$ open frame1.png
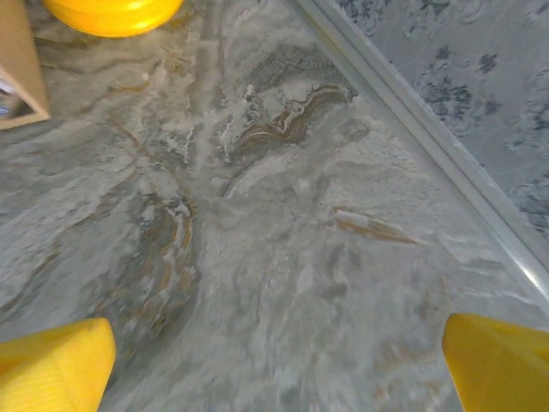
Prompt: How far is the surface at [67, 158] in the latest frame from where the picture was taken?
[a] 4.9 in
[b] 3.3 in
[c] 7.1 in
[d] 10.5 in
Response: [c] 7.1 in

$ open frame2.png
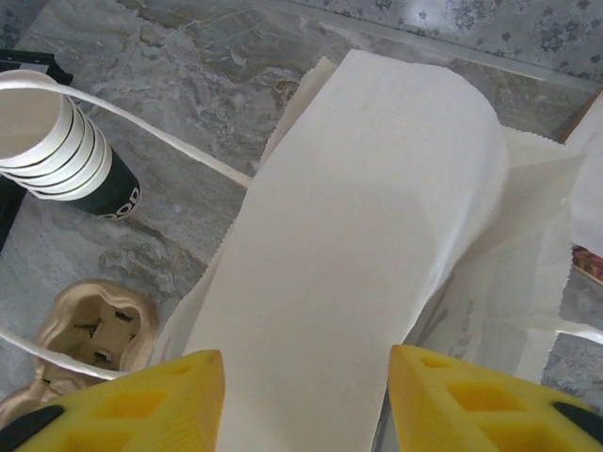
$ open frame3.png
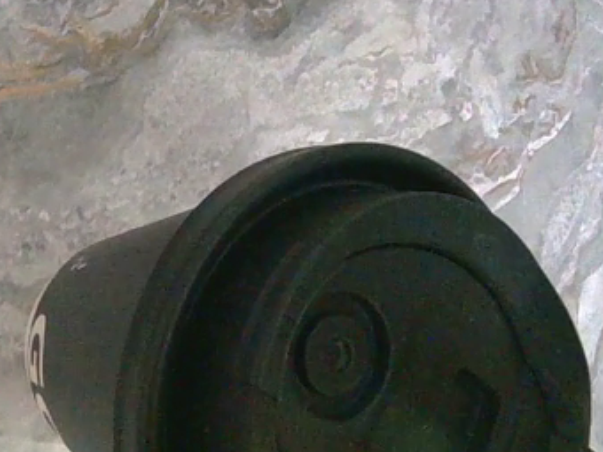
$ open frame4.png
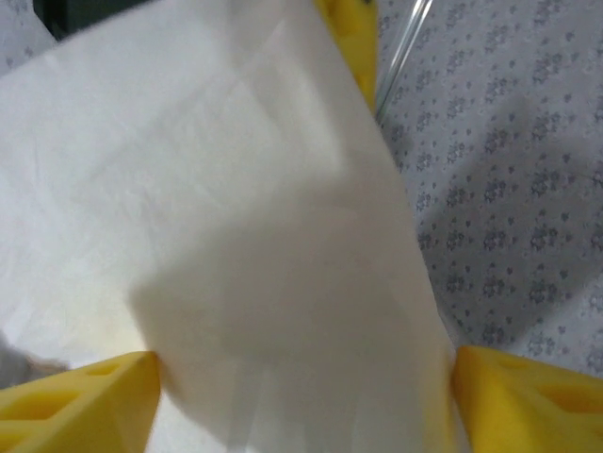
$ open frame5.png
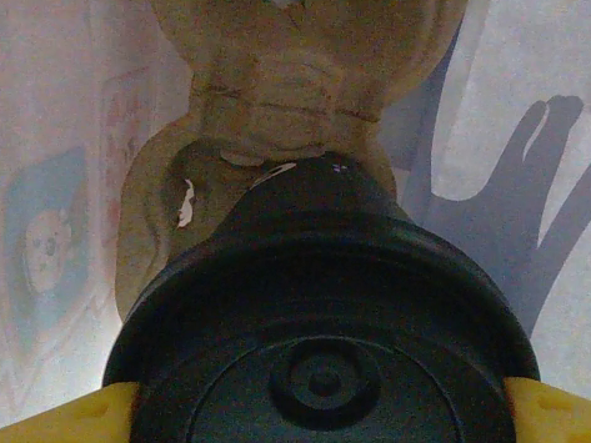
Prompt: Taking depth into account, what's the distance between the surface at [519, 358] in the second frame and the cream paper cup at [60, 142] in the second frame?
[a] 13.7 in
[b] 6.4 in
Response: [a] 13.7 in

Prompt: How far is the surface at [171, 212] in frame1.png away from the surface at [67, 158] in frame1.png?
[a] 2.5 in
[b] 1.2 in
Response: [a] 2.5 in

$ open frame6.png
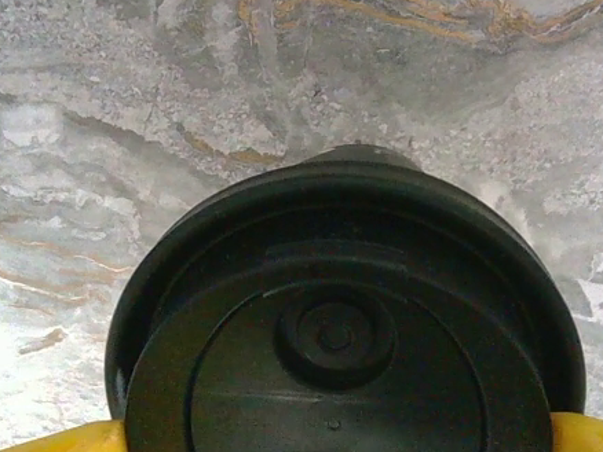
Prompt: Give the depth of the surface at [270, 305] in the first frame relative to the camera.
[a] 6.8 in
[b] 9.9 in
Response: [a] 6.8 in

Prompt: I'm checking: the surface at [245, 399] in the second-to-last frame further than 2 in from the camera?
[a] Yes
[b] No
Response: [a] Yes

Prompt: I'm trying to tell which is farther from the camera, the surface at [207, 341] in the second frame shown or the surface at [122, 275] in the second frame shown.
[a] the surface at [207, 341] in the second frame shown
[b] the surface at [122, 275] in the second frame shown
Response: [b] the surface at [122, 275] in the second frame shown

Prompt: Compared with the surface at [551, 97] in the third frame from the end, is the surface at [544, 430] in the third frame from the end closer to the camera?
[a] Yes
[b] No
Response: [a] Yes

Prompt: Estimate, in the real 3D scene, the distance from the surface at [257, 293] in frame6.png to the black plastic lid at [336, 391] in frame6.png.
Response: 0.9 in

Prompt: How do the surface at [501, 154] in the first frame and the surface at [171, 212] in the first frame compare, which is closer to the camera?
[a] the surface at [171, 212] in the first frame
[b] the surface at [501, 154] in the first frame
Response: [a] the surface at [171, 212] in the first frame

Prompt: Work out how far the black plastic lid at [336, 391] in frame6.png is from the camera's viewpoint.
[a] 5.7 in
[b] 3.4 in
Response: [b] 3.4 in

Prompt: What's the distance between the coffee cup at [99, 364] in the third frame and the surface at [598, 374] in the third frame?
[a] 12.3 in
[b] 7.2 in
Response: [a] 12.3 in

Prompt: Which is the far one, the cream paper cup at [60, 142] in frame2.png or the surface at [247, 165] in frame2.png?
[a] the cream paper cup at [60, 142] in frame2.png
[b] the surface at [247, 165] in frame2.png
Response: [b] the surface at [247, 165] in frame2.png

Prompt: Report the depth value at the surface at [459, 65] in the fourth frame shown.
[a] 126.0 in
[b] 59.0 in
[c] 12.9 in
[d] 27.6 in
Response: [d] 27.6 in

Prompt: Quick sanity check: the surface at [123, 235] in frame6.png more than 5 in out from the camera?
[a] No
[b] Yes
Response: [b] Yes

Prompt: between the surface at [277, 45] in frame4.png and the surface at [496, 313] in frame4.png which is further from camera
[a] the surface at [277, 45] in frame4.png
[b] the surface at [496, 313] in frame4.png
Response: [b] the surface at [496, 313] in frame4.png

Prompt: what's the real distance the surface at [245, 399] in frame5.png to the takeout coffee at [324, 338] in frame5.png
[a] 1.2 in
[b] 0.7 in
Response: [b] 0.7 in

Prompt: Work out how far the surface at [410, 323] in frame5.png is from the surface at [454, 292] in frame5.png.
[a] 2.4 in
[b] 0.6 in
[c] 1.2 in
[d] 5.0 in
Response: [b] 0.6 in

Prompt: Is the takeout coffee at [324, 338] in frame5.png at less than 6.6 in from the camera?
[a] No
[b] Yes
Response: [b] Yes

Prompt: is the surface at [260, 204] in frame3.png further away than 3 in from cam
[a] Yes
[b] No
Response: [a] Yes

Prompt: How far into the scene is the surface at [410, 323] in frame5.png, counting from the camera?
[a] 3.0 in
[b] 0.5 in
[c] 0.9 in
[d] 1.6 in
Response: [a] 3.0 in

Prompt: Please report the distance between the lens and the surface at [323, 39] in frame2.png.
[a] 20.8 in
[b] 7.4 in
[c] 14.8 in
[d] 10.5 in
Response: [a] 20.8 in

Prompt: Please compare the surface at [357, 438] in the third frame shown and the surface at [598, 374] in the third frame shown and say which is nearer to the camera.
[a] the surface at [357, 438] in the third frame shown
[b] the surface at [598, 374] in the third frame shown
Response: [a] the surface at [357, 438] in the third frame shown

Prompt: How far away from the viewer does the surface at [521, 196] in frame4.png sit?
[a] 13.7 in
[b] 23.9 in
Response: [b] 23.9 in

